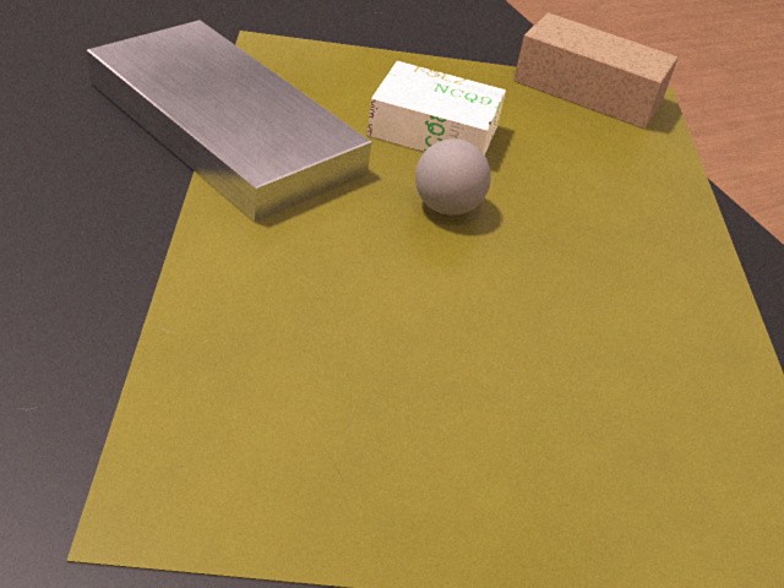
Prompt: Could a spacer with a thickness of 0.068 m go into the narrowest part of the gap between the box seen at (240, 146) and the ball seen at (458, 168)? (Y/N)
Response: N.

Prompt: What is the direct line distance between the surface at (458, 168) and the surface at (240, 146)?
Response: About 0.122 m.

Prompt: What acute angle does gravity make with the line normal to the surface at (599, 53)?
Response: About 1 deg.

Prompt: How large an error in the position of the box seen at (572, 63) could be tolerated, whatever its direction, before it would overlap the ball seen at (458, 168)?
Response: About 0.145 m.

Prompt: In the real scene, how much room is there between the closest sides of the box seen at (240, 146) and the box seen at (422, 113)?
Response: About 0.028 m.

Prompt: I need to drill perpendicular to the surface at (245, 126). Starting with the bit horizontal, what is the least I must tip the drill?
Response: About 90 deg.

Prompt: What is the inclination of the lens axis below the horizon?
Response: About 41 deg.

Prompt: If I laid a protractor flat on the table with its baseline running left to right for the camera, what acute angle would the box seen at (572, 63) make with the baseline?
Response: About 28 deg.

